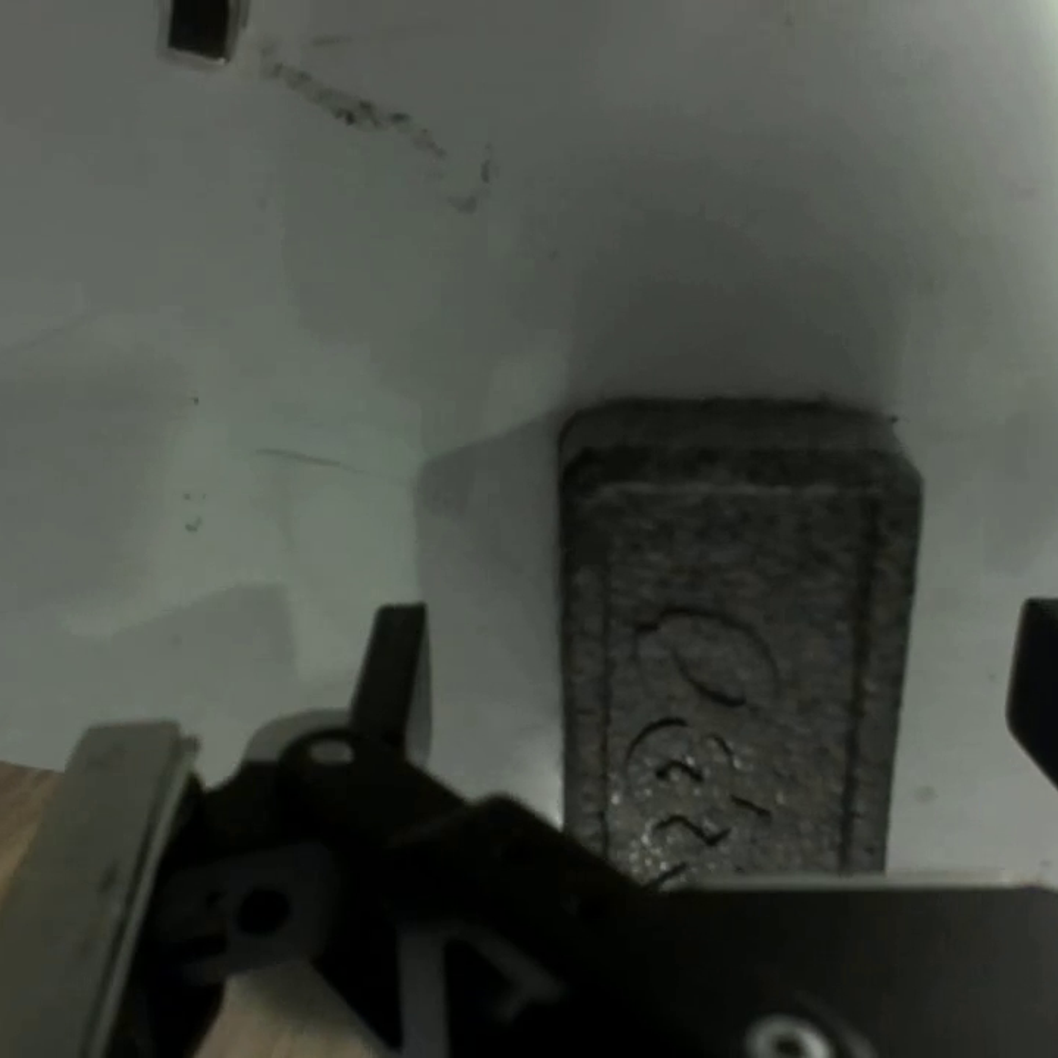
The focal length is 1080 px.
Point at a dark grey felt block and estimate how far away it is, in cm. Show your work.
Location: (748, 559)
Edges: (560, 642), (907, 642)
Size in pixels = 907 - 560 = 347 px
Real size ~ 4.8 cm
Depth = focal length * real size / size in pixels = 1080 * 4.8 / 347 = 14.9 cm
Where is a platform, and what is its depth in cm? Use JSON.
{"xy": [37, 516], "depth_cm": 19.2}
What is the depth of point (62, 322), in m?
0.180
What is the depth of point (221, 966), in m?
0.112
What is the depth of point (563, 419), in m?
0.174
